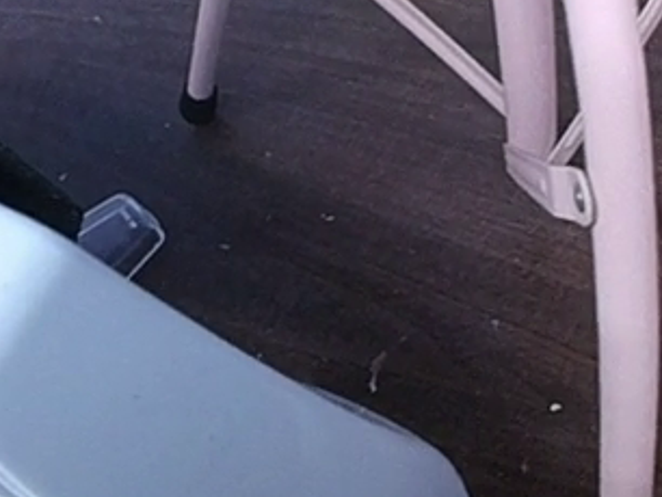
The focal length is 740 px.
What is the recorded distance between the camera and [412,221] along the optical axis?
0.314m

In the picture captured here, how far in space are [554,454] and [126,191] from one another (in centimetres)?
24.5

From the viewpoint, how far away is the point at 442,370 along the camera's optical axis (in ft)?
0.887

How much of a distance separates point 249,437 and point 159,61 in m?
0.362

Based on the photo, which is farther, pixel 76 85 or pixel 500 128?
pixel 76 85

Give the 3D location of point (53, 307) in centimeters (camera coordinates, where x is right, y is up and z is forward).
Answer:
(-3.1, -0.7, 7.8)

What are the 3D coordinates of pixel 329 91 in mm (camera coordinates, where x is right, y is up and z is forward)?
(0, 81, 374)

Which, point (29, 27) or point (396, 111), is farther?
point (29, 27)

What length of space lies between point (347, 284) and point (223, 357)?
205 millimetres

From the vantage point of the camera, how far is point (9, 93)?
0.452 meters

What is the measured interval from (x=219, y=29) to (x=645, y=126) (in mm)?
225

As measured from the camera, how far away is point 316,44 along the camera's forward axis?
0.399 meters

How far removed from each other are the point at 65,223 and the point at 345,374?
129 millimetres

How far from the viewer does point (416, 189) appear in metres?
0.323

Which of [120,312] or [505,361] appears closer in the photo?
[120,312]

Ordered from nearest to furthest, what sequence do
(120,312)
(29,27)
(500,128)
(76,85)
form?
(120,312) → (500,128) → (76,85) → (29,27)

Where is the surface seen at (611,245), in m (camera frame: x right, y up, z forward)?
(0.054, 0.001, 0.134)

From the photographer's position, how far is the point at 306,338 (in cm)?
29.2

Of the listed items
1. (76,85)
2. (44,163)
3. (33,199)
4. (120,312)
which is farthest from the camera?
(76,85)

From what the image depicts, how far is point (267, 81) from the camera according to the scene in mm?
391

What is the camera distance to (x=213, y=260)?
32.6cm

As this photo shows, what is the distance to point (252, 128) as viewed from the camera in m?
0.371

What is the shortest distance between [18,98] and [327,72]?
0.696 feet
